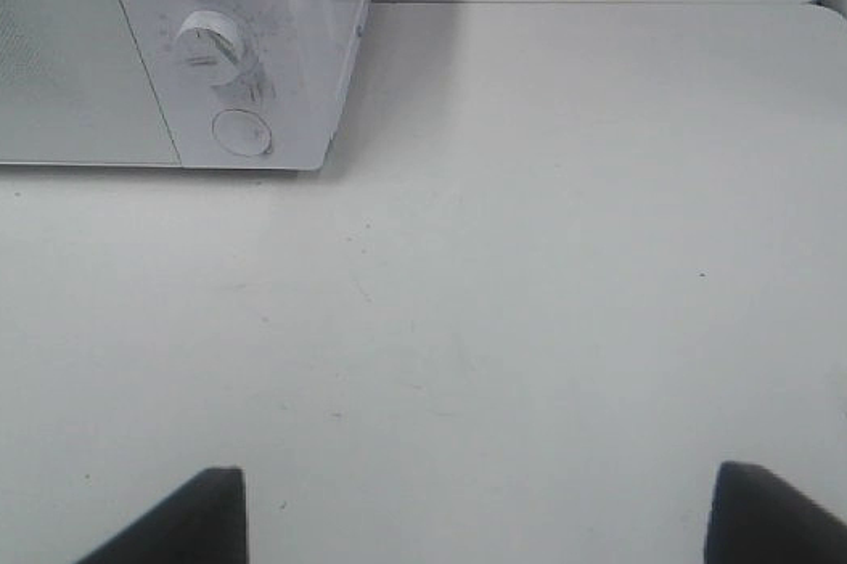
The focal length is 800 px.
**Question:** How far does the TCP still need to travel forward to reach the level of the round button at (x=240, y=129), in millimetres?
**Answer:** 410 millimetres.

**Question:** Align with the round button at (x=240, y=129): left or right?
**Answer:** Left.

